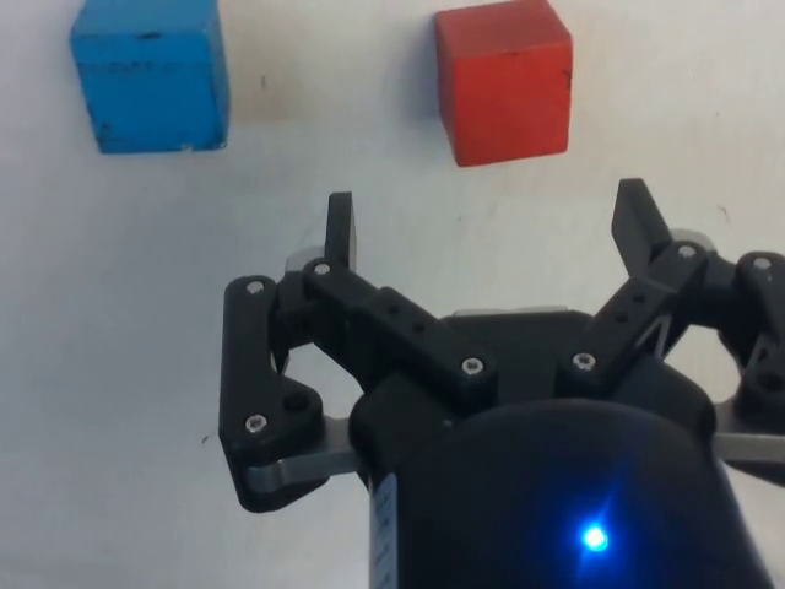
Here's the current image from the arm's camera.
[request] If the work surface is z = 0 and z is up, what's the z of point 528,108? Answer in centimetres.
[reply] Relative to the work surface, the height of point 528,108 is 5.3 centimeters.
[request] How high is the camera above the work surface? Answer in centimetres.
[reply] The camera is 32.9 centimeters above the work surface.
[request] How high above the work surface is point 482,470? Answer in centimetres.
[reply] Point 482,470 is 26.1 centimeters above the work surface.
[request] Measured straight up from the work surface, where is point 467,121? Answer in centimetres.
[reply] Point 467,121 is 5.3 centimeters above the work surface.
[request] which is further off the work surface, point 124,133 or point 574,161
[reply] Of point 124,133 and point 574,161, point 124,133 is higher.
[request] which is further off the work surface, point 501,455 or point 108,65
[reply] Of point 501,455 and point 108,65, point 501,455 is higher.
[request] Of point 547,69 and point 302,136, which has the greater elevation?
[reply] Of point 547,69 and point 302,136, point 547,69 is higher.
